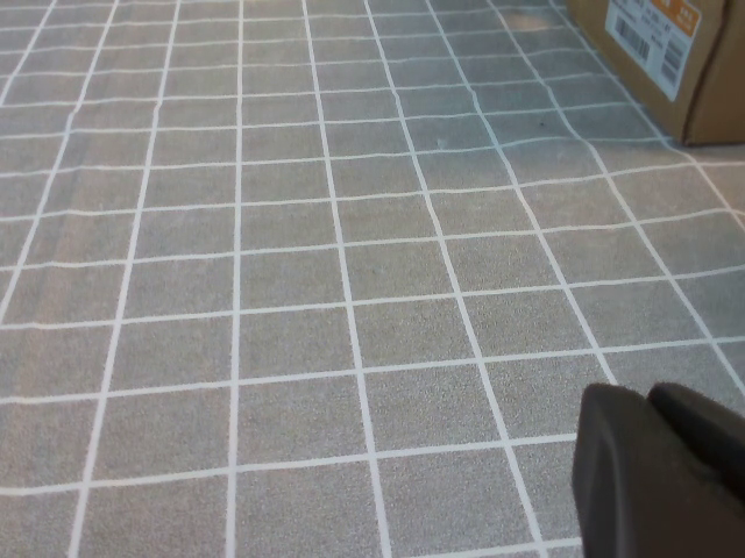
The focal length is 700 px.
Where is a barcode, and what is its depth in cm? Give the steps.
Pixel: (673, 55)
Endpoints: (668, 80), (677, 41)
Span in pixels = sqrt((677 - 668)**2 + (80 - 41)**2) = 40 px
Actual span ~ 2.1 cm
Depth = focal length * actual span / span in pixels = 700 * 2.1 / 40 = 36.8 cm
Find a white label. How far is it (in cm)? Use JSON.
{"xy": [653, 40], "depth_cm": 41.3}
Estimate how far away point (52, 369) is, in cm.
28.0
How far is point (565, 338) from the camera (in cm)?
29.2
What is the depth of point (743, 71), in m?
0.37
